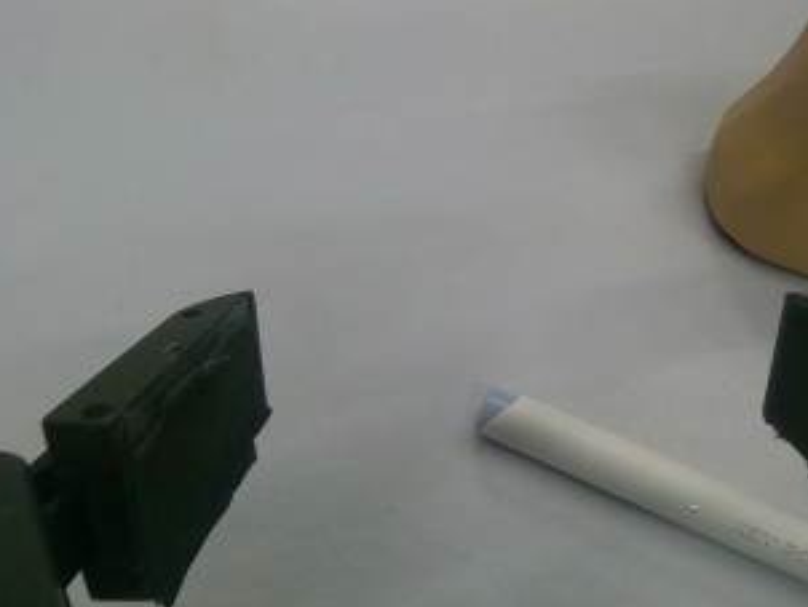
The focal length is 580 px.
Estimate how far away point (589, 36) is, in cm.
25.5
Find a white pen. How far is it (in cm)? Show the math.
Pixel: (589, 453)
Opposite edges: (735, 550), (758, 502)
Span in pixels = sqrt((758 - 735)**2 + (550 - 502)**2) = 53 px
Real span ~ 1.2 cm
Depth = focal length * real span / span in pixels = 580 * 1.2 / 53 = 13.1 cm
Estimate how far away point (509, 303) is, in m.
0.17
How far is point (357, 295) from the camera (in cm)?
16.0
